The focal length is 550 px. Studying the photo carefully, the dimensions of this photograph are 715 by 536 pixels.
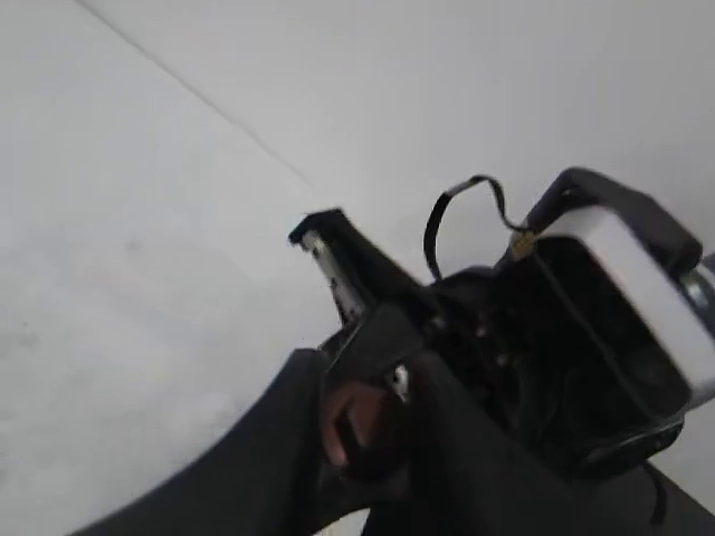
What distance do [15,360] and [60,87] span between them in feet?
1.036

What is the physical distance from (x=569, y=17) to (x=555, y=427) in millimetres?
485

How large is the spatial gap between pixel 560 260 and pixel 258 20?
1.868 ft

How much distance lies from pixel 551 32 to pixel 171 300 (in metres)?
0.449

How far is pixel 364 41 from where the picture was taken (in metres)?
0.628

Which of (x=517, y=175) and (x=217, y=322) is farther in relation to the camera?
(x=517, y=175)

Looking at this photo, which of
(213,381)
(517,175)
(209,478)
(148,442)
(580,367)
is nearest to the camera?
(209,478)

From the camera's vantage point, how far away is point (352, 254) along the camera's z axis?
0.208 meters

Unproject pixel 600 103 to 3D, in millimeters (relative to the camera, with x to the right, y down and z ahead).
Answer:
(250, -146, 575)

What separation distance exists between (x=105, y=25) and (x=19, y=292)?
45.4 centimetres

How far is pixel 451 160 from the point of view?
64.1 cm

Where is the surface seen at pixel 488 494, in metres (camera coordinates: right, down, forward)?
(0.016, 0.030, 0.067)

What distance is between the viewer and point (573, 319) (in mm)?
190

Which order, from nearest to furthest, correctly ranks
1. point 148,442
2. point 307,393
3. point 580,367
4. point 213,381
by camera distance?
point 307,393
point 580,367
point 148,442
point 213,381

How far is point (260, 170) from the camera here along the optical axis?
2.086ft

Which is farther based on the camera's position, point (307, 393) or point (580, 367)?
point (580, 367)

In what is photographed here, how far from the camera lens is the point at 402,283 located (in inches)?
8.25

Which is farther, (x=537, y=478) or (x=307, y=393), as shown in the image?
(x=307, y=393)

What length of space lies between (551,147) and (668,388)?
472mm

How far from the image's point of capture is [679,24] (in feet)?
1.738

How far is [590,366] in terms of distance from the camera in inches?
7.40

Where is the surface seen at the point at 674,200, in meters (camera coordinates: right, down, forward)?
(0.330, -0.046, 0.583)

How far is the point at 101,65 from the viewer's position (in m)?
0.600
